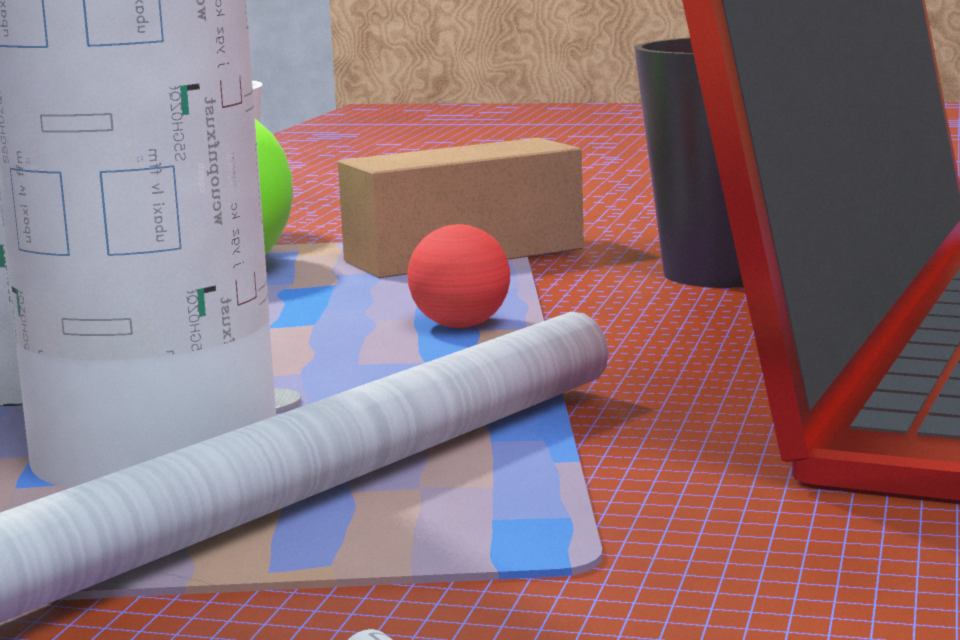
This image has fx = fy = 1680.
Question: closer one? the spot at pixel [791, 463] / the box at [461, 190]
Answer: The spot at pixel [791, 463].

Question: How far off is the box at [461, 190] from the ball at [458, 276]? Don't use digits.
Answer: Twelve centimetres.

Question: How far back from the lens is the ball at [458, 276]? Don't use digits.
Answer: Sixty-three centimetres.

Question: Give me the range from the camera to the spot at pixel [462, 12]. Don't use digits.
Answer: One hundred thirty-one centimetres.

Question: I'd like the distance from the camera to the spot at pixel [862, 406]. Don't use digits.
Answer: Fifty centimetres.

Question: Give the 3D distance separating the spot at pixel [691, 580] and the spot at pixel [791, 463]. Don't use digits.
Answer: Eight centimetres.

